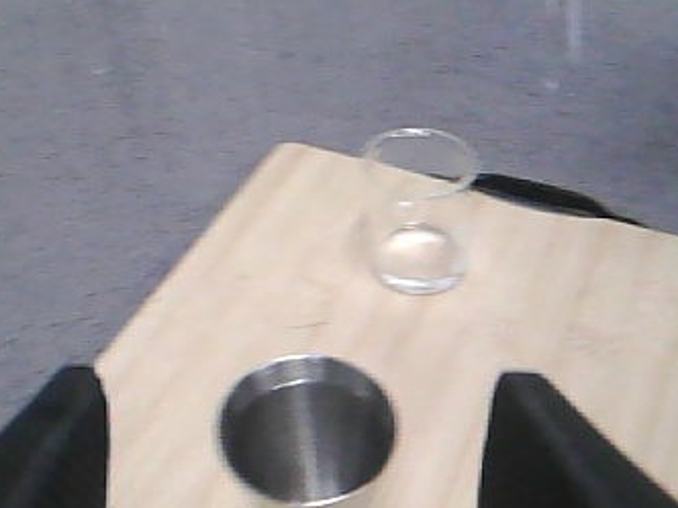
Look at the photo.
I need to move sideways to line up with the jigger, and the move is 0.4 centimetres right.
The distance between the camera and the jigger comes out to 26.5 centimetres.
